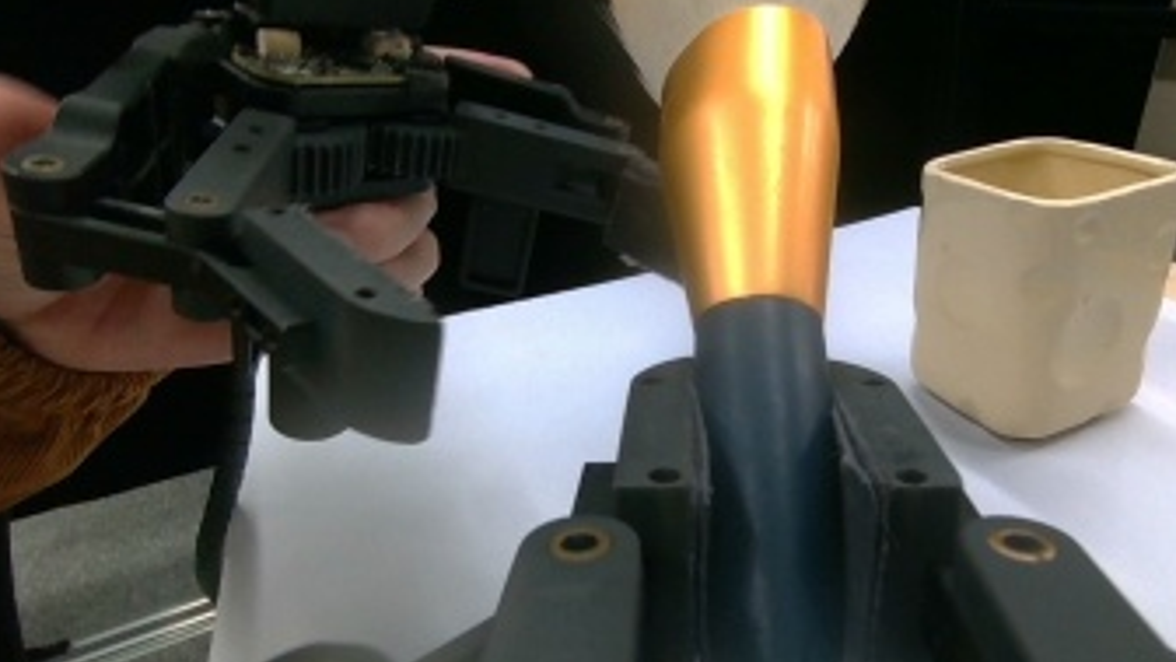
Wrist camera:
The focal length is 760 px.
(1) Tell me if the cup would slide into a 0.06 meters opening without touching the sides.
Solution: no
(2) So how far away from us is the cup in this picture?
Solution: Estimated at 0.274 meters.
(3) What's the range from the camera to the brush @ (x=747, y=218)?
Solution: Looks like 0.089 meters.
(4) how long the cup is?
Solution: 0.136 meters end to end.
